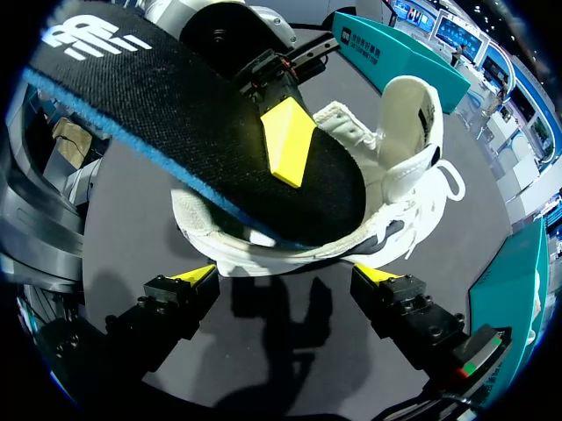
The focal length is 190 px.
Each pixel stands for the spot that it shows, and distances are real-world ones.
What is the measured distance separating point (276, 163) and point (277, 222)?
0.024 metres

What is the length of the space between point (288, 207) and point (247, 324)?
5.77 inches

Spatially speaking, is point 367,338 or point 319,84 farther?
point 319,84

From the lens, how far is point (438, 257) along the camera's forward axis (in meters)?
0.187

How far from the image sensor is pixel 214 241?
0.099 meters

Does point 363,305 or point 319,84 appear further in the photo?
point 319,84

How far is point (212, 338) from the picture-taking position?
144 mm

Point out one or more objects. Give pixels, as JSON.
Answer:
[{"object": "insole", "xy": [168, 93]}, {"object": "shoe", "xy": [395, 174]}]

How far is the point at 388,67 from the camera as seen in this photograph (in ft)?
0.892

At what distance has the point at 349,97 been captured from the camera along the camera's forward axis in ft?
1.015

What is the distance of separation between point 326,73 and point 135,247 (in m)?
0.488

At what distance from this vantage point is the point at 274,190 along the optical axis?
0.076m

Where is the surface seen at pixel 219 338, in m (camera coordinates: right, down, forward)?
(-0.068, 0.141, 0.145)

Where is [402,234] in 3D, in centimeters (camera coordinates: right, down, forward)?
(11.1, 3.1, 15.0)

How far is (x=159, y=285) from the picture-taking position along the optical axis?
0.061 metres

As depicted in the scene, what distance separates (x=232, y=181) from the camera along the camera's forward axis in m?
0.062

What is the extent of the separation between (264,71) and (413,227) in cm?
18.5

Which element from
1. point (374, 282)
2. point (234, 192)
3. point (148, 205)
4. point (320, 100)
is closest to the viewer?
point (234, 192)
